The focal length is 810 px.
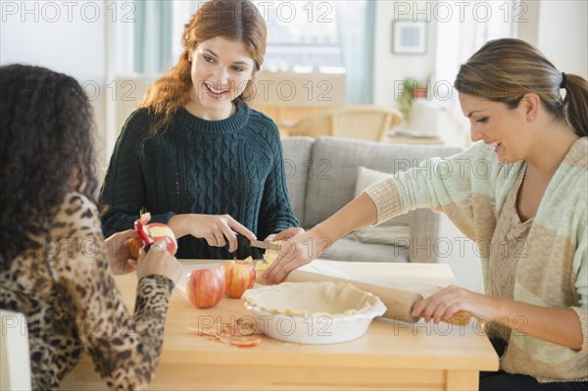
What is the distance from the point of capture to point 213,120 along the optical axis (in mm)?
2248

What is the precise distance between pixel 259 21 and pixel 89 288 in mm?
1125

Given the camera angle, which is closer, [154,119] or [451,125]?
[154,119]

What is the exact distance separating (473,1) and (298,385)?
5.58 m

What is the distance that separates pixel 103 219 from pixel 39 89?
901mm

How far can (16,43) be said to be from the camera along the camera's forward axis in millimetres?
3576

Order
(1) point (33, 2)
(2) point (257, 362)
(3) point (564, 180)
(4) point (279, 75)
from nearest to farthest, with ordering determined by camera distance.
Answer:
(2) point (257, 362)
(3) point (564, 180)
(1) point (33, 2)
(4) point (279, 75)

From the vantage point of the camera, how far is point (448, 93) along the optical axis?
687 centimetres

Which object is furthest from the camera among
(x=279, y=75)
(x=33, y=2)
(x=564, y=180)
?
(x=279, y=75)

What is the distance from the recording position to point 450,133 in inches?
274

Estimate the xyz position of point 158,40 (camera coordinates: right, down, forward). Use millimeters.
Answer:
(-1420, -1620, 8523)

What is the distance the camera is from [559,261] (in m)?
1.67

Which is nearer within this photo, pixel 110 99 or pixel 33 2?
pixel 33 2

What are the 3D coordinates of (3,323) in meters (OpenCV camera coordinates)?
(-0.42, 0.19, 1.19)

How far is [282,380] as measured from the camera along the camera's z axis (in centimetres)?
146

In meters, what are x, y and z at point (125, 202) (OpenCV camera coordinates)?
(-0.45, 0.02, 2.16)

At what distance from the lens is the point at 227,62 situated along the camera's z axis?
7.04ft

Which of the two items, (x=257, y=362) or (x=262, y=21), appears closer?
(x=257, y=362)

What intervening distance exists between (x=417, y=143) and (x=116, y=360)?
439cm

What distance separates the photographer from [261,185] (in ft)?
7.48

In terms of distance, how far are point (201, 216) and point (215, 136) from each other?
306mm

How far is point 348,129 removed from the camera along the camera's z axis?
5609 millimetres

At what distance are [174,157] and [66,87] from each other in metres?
0.87
